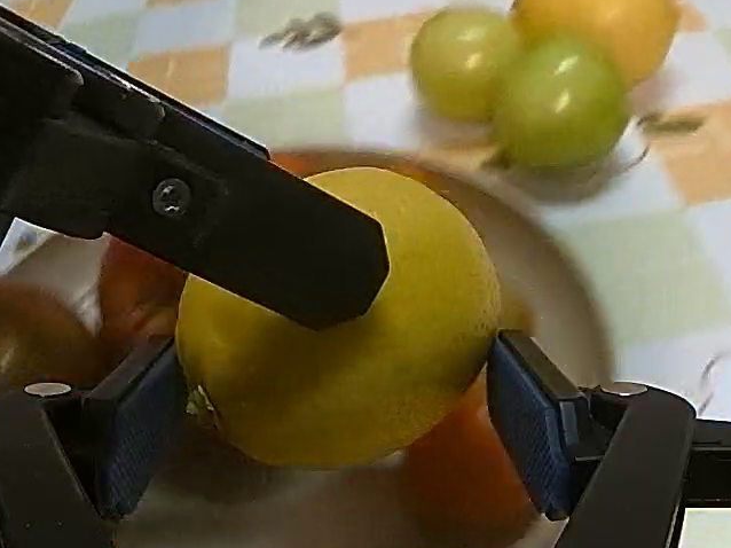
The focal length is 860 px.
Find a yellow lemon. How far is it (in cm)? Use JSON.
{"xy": [347, 394], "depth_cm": 12.4}
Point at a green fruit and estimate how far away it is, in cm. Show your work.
Pixel: (462, 53)
Opposite edges: (433, 113), (486, 8)
Apparent size = sqrt((486 - 433)^2 + (113 - 8)^2) = 118 px
Physical size: about 4.5 cm
Distance from the camera = focal length * physical size / apparent size = 860 * 4.5 / 118 = 32.8 cm
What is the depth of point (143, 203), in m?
0.098
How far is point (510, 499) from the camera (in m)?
0.179
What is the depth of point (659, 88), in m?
0.329
